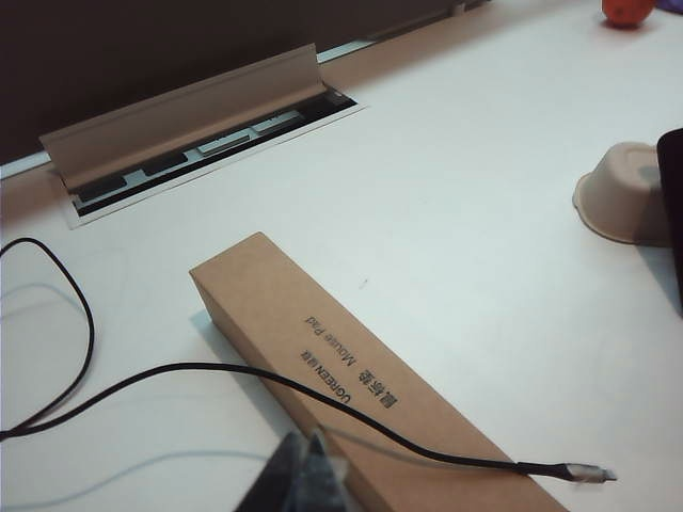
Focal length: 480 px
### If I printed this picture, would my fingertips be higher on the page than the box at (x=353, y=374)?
No.

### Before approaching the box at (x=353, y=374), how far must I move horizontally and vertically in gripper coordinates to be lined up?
Right: 1.0 cm / down: 13.0 cm.

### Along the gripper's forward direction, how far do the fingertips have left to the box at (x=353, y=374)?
16.2 cm.

